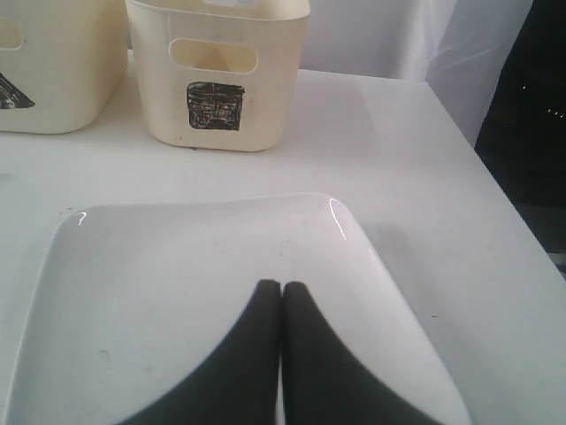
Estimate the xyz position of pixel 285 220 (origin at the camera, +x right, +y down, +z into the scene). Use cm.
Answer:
(0.3, 2.3, 40.9)

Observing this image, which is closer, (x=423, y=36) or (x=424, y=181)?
(x=424, y=181)

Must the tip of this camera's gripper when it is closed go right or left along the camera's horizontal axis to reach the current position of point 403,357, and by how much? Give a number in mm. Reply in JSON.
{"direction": "right", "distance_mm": 84}

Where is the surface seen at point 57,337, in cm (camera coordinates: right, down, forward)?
(-14.8, 9.4, 29.0)

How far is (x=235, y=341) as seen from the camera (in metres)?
0.084

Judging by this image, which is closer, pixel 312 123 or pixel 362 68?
pixel 312 123

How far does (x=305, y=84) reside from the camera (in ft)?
2.327

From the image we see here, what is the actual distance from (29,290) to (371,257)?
0.263m

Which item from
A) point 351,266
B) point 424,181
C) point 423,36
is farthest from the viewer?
point 423,36

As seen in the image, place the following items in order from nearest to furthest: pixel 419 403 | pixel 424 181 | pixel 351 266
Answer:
pixel 419 403, pixel 351 266, pixel 424 181

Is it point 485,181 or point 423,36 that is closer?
point 485,181

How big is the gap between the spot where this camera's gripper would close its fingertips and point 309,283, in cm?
23.3

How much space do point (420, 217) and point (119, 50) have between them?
0.411 metres

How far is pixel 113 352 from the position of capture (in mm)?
286

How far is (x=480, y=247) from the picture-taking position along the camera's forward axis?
0.411 meters

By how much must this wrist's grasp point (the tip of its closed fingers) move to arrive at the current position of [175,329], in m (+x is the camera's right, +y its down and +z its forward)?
(-0.073, 0.061, 0.184)

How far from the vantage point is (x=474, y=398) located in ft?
0.934

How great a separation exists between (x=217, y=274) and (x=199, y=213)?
0.073 meters

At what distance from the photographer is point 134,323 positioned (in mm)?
305

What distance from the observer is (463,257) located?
0.398 meters

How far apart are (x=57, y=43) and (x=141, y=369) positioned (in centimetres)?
29.5

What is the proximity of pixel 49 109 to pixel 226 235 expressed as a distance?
0.232 m

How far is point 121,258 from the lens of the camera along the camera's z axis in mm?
353

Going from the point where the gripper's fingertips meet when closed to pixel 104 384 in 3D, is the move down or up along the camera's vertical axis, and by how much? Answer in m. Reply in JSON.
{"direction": "down", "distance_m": 0.083}

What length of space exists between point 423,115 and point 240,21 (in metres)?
0.372

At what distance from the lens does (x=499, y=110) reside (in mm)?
903

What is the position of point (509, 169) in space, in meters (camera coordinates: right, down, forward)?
(0.519, -0.059, 1.001)
